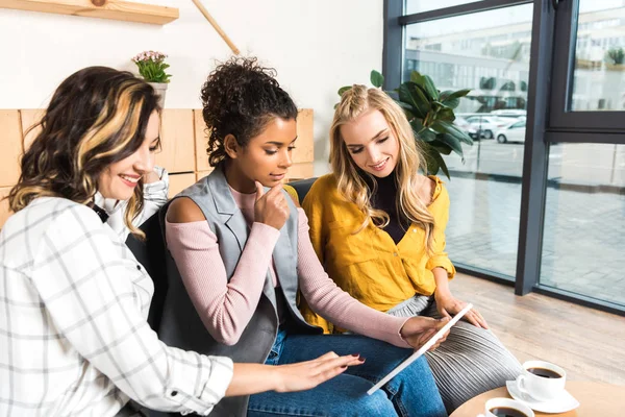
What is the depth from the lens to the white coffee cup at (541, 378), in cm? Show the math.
Edge pixels: (517, 379), (565, 379)
Real size across the line of sight: about 9.5 cm
Apparent size = 565 - 517 = 48 px
Focal length: about 530 px
Distance from the camera = focal length * real size / apparent size = 530 * 9.5 / 48 = 104.9 cm
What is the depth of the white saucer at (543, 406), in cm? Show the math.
Edge pixels: (507, 391), (579, 404)
Real size across the line of sight: about 14.1 cm
Apparent size = sqrt((579 - 507)^2 + (404 - 391)^2) = 73 px
Distance from the camera = focal length * real size / apparent size = 530 * 14.1 / 73 = 102.4 cm
